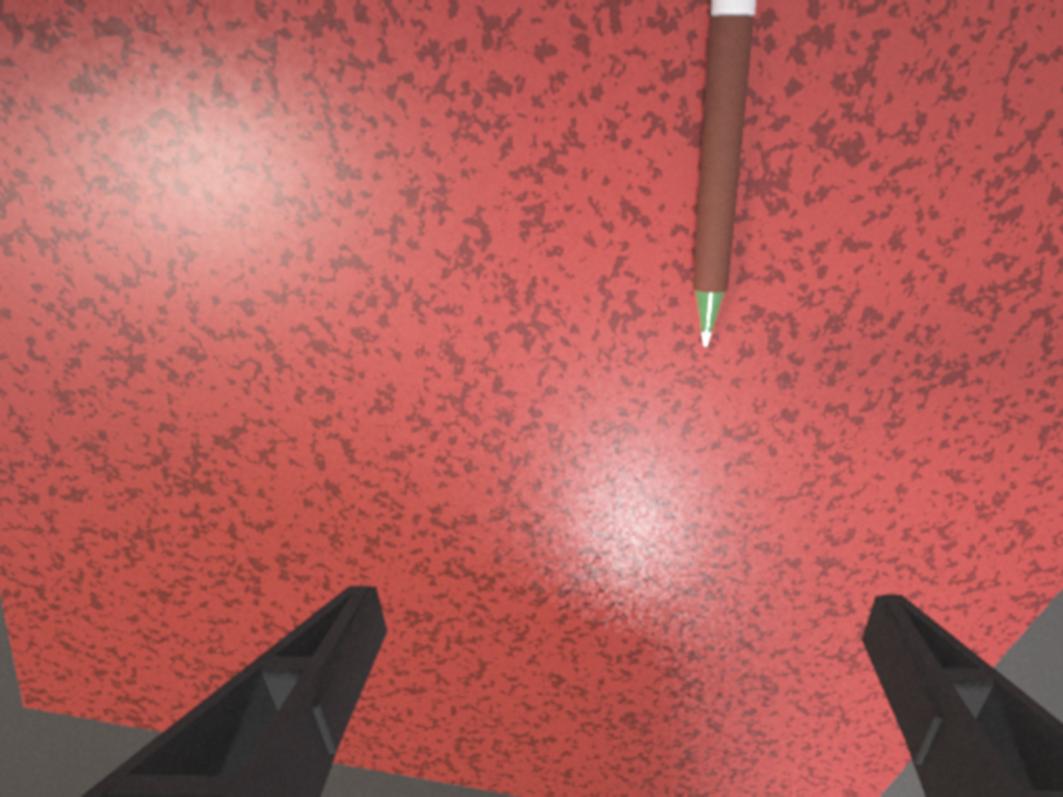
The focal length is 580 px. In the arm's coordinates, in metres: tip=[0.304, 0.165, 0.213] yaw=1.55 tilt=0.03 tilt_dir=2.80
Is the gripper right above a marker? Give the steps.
Marker: at (721, 153)
Where the gripper would land: (618, 351)
Gap right in the picture ~ 0.027 m
Gap up in the picture ~ 0.064 m
Picture right, in the arm's axes = (cos(yaw), sin(yaw)) = (cos(1.55), sin(1.55)) = (0.021, 1.000)
Picture up, in the arm's axes = (-sin(yaw), cos(yaw)) = (-1.000, 0.021)
Move = gap right * picture right + gap up * picture up = 0.027 * (0.021, 1.000) + 0.064 * (-1.000, 0.021) = (-0.063, 0.028) m
New position = tip + move = (0.304, 0.165) + (-0.063, 0.028) = (0.241, 0.193) m
Distance to move = sqrt((-0.063)**2 + 0.028**2) = 0.069 m
Lined up (within 0.02 m)? 0.069 >= 0.02, so no
